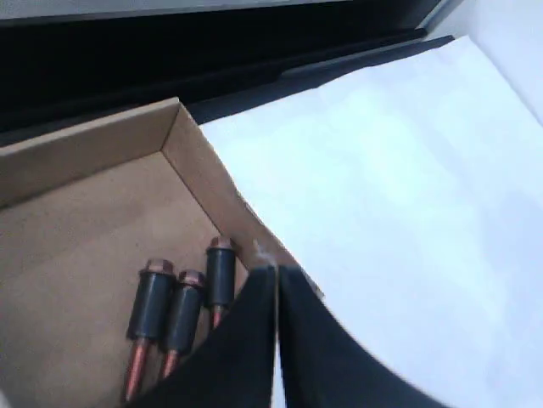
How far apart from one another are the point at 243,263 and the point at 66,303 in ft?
0.33

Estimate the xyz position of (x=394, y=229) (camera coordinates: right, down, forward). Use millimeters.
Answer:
(102, 36, 353)

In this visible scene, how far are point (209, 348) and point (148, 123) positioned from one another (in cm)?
17.7

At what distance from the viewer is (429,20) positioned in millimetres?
618

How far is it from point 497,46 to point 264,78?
0.41 m

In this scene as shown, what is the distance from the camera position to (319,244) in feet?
1.01

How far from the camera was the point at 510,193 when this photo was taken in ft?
1.55

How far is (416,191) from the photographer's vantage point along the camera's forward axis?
0.39 m

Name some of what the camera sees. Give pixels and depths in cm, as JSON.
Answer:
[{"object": "cardboard box", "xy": [201, 167], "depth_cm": 25.1}]

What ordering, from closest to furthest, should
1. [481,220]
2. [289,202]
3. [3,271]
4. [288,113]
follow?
[3,271] → [289,202] → [288,113] → [481,220]

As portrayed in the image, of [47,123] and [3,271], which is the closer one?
[3,271]

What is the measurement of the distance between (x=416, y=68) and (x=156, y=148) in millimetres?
358

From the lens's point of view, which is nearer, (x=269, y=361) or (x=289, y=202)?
(x=269, y=361)

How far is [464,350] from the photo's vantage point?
0.33m

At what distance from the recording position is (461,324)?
0.34 m

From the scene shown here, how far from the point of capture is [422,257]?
0.35 m

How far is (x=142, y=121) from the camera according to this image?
22.4 cm

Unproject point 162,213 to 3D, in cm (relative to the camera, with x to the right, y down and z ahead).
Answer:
(-6.7, 1.7, 25.5)
